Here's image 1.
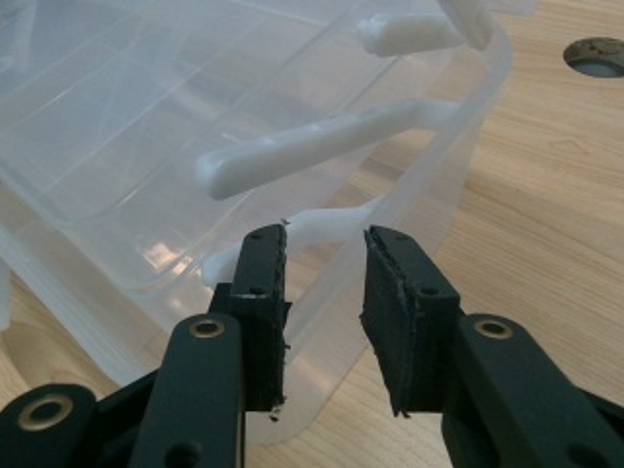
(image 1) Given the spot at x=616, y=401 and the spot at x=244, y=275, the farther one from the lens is the spot at x=616, y=401.
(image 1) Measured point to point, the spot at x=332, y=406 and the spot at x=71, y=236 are 7.7 inches apart.
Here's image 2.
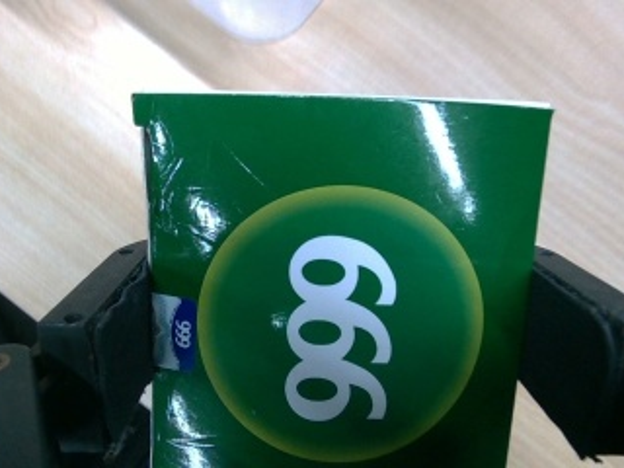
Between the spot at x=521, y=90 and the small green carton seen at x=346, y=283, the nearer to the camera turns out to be the small green carton seen at x=346, y=283.
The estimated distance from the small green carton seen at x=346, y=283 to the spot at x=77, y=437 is 2.0 inches.
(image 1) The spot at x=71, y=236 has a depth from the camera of 10.4 inches.
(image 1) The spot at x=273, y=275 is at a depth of 3.3 inches.
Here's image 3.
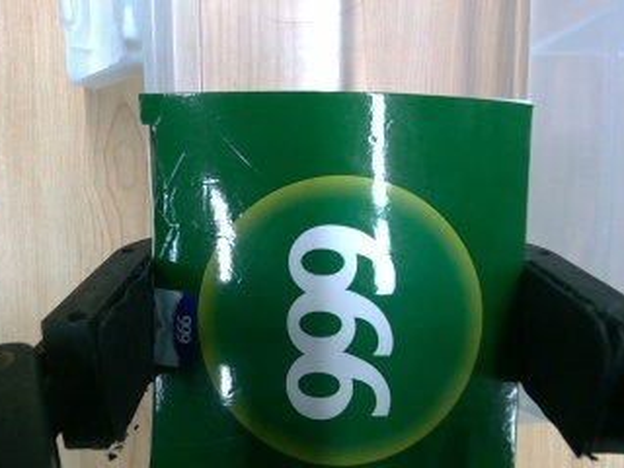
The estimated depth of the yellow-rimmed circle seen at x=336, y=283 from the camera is 3.0 inches.
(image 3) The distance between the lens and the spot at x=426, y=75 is 9.4 inches.
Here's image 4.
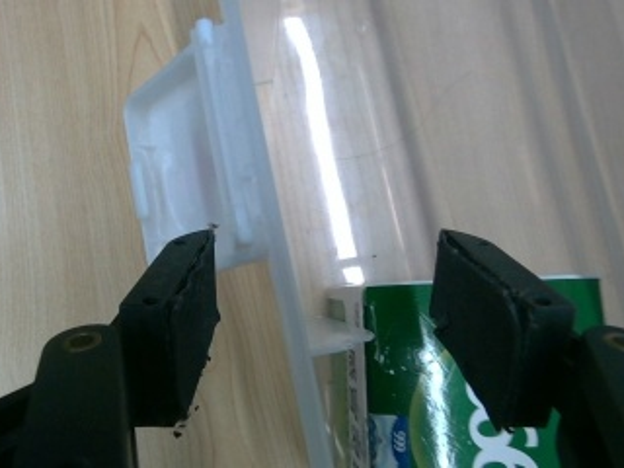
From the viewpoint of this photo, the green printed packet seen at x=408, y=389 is 4.9 inches away.
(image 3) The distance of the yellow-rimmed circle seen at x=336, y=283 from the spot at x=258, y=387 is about 1.0 inches.
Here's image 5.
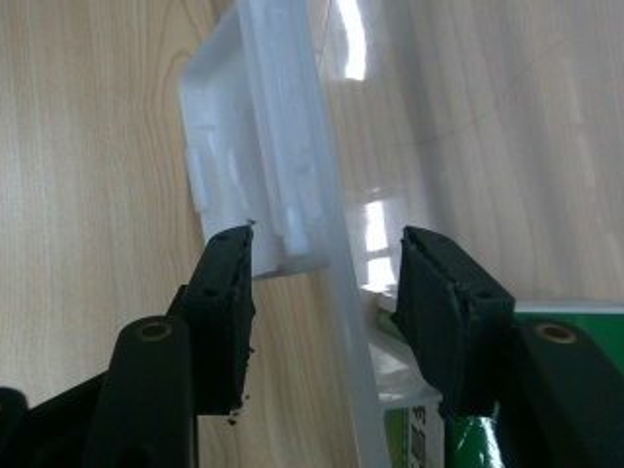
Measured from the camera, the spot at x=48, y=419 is 2.4 inches away.
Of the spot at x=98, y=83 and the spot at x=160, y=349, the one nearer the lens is the spot at x=160, y=349.
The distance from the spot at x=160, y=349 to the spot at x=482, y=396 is 2.1 inches.
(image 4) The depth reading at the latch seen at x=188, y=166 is 5.5 inches.
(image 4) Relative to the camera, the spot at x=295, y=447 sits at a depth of 7.6 inches.
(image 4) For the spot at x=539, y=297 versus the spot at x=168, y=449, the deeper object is the spot at x=168, y=449.
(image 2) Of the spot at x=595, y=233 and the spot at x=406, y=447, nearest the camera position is the spot at x=406, y=447.
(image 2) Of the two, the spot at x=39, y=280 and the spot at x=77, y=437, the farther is the spot at x=39, y=280.
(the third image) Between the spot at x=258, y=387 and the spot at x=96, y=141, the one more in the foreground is the spot at x=258, y=387.
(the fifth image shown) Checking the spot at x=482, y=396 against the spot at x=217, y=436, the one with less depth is the spot at x=482, y=396.
